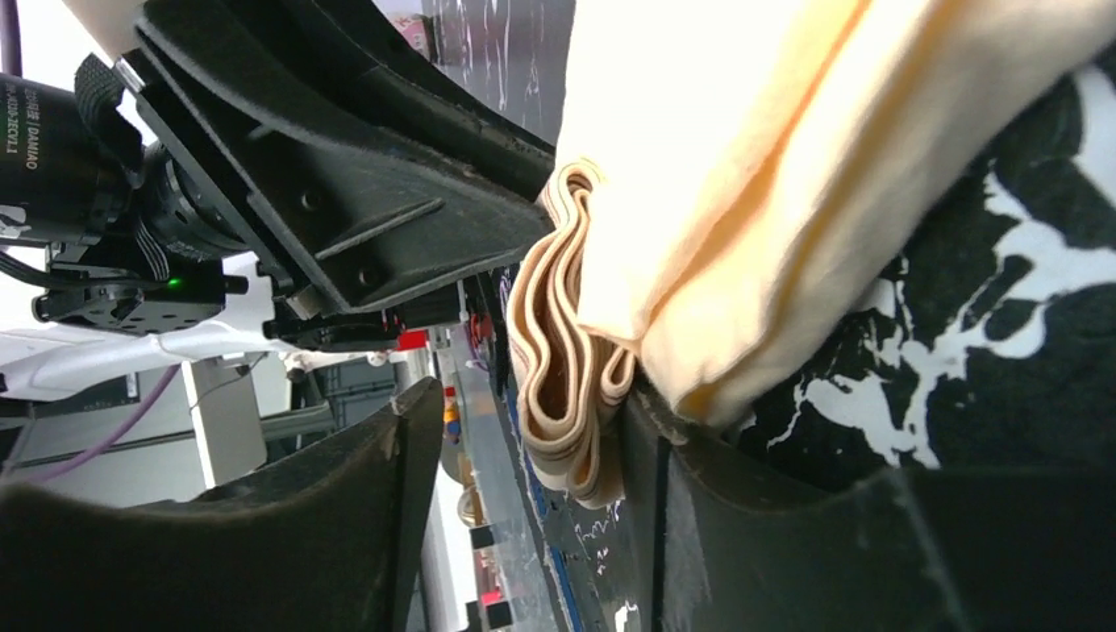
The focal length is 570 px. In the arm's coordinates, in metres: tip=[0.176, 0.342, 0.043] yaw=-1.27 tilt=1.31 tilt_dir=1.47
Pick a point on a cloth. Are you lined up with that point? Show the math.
Cloth: pixel (777, 141)
Spot straight below the gripper: (643, 369)
Offset right in the image: about 0.056 m
Offset up in the image: about 0.072 m
Image right, in the arm's axes = (cos(yaw), sin(yaw)) = (cos(-1.27), sin(-1.27)) = (0.296, -0.955)
Image up, in the arm's axes = (-sin(yaw), cos(yaw)) = (0.955, 0.296)
Move = offset right * image right + offset up * image up = 0.056 * (0.296, -0.955) + 0.072 * (0.955, 0.296) = (0.085, -0.032) m
Target = tip + move = (0.176, 0.342) + (0.085, -0.032) = (0.261, 0.310) m
Distance to move = sqrt(0.085^2 + (-0.032)^2) = 0.091 m
Lined up (within 0.02 m)? 0.091 >= 0.02, so no
